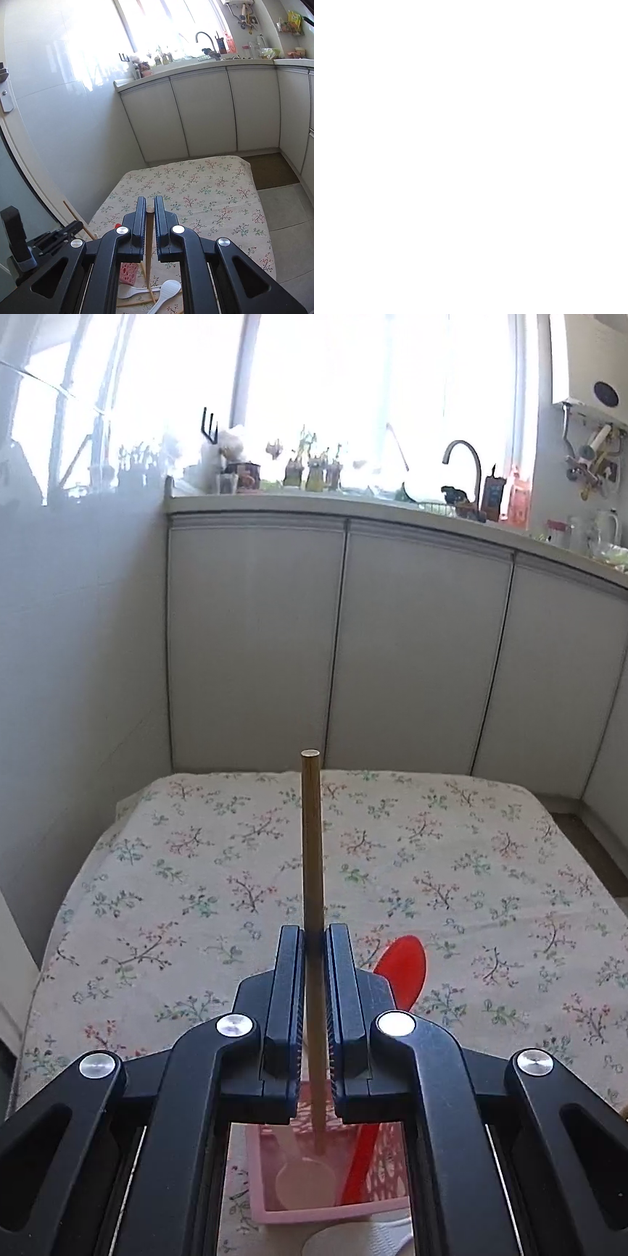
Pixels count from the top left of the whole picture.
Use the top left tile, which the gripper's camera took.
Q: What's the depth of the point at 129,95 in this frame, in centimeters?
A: 106.0 cm
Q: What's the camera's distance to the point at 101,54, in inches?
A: 34.1 in
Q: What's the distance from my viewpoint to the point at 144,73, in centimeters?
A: 135.2 cm
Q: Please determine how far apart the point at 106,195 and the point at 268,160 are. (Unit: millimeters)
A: 1245 mm
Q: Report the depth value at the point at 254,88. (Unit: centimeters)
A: 78.9 cm
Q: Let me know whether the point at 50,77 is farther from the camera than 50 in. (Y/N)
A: N
